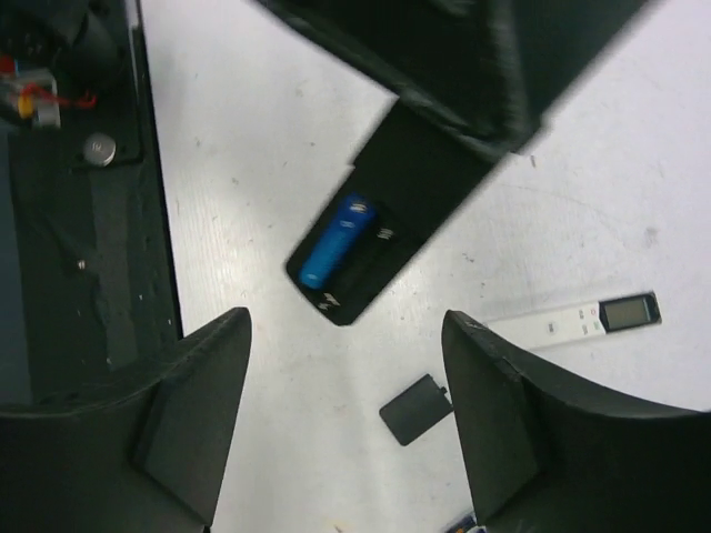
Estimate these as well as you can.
Which has the larger distance to the camera, the spot at column 421, row 201 or the spot at column 556, row 302?

It's the spot at column 556, row 302.

Estimate depth: the spot at column 328, row 49.

The spot at column 328, row 49 sits about 11.5 cm away.

the depth at the spot at column 180, row 325?

Close to 39.1 cm.

how far is it the spot at column 556, row 302 to the spot at column 353, row 88

Somewhere around 27.5 cm.

How far is the spot at column 353, row 88 from me, looking through this camera?

Roughly 41.8 cm from the viewpoint.

